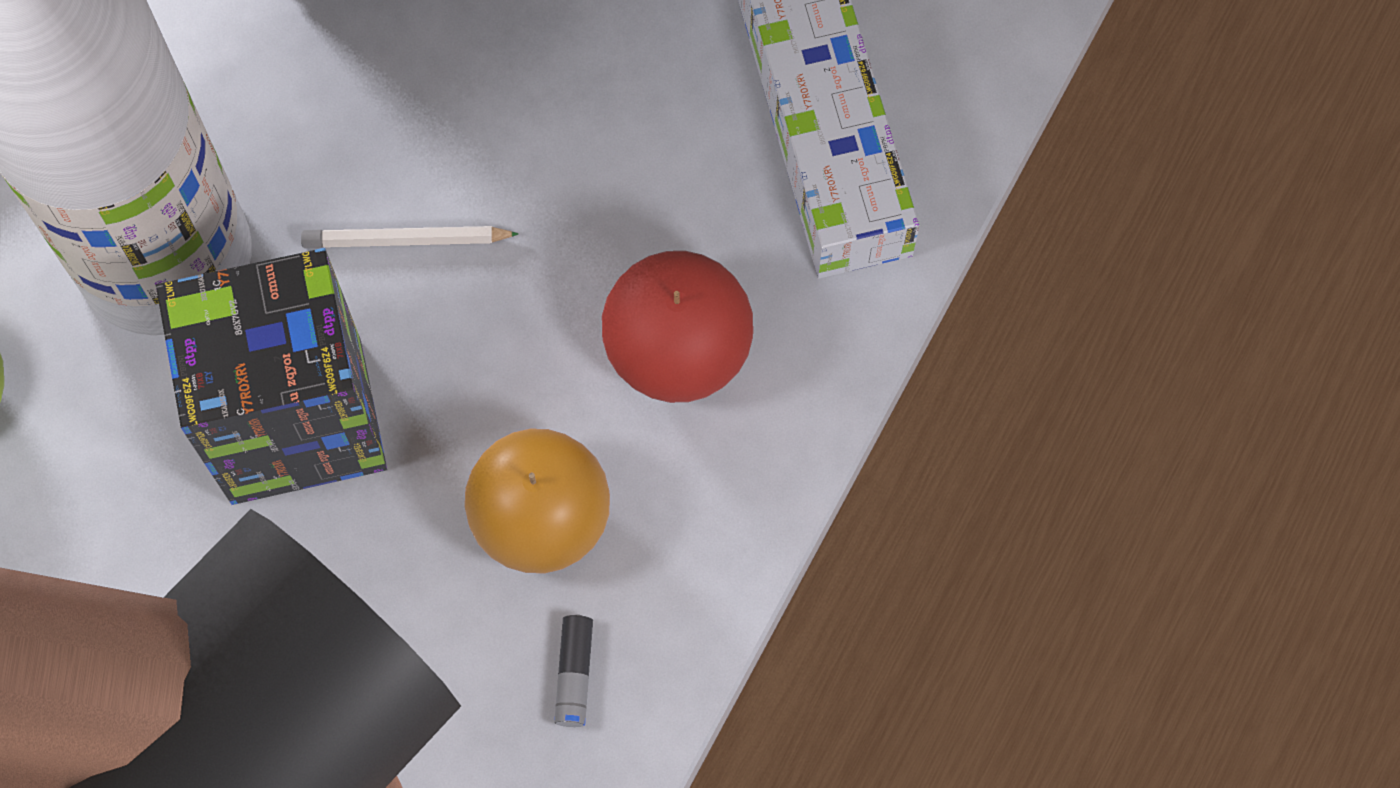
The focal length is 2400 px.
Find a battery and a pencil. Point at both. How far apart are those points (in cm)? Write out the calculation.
Battery: at (573, 671), depth ≈ 110.5 cm
Pencil: at (403, 236), depth ≈ 118.1 cm
Gap in the image plane ≈ 22.3 cm
Depth gap = 118.1 - 110.5 = 7.6 cm
Total distance = √(gap in the image plane² + depth gap²) = √(22.3² + 7.6²) = 23.6 cm
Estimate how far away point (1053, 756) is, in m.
1.97
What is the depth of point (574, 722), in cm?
109.9
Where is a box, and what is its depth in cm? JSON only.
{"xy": [271, 376], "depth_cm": 103.9}
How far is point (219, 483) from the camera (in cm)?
111.1
